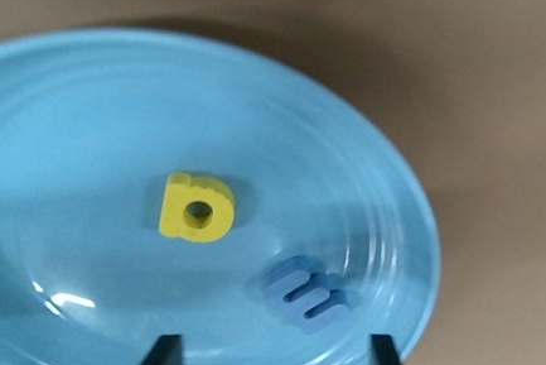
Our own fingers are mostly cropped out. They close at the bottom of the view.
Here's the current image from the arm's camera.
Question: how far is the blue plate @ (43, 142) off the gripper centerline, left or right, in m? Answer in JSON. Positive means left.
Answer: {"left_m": 0.075}

